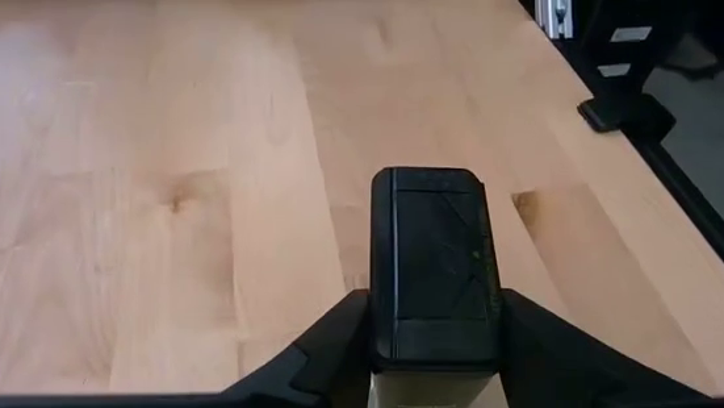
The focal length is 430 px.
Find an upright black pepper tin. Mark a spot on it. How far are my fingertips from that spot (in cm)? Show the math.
Where the fingertips would meet: at (430, 315), depth ≈ 11.0 cm
Upright black pepper tin: at (435, 269), depth ≈ 9.9 cm
Forward = object depth - fingertip depth = 9.9 - 11.0 = -1.1 cm
Right of the fingertips ≈ 0.0 cm
Down from the fingertips ≈ -1.3 cm
Straight-line distance = √(forward² + right² + down²) = √((-1.1)² + 0.0² + (-1.3)²) = 1.7 cm
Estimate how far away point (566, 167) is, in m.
0.24
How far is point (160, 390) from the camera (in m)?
0.16
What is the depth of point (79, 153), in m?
0.22
